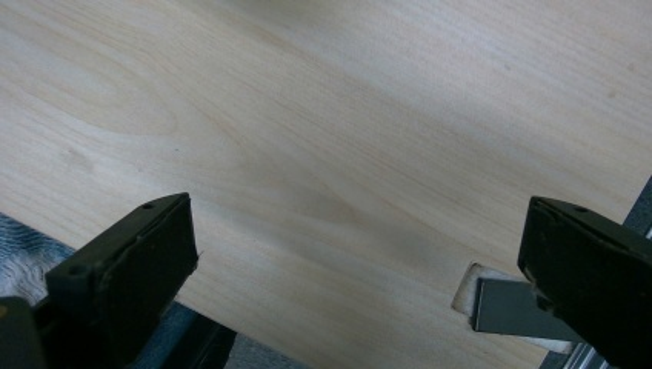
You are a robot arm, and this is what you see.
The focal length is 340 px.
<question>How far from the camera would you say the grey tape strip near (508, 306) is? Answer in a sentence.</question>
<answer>The camera sees the grey tape strip near (508, 306) at a depth of 5 in.</answer>
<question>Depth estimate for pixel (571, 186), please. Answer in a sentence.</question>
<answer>From the lens, pixel (571, 186) is about 5 in away.</answer>
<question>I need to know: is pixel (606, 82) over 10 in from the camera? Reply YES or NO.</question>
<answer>NO.</answer>
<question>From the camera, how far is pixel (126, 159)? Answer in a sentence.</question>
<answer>The estimated depth of pixel (126, 159) from the camera is 5 in.</answer>
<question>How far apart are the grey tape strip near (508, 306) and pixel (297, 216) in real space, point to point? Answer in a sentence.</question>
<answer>distance from the grey tape strip near (508, 306) to pixel (297, 216) is roughly 4 in</answer>
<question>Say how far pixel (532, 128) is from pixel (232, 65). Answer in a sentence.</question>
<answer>From pixel (532, 128) to pixel (232, 65) it is 5 in.</answer>
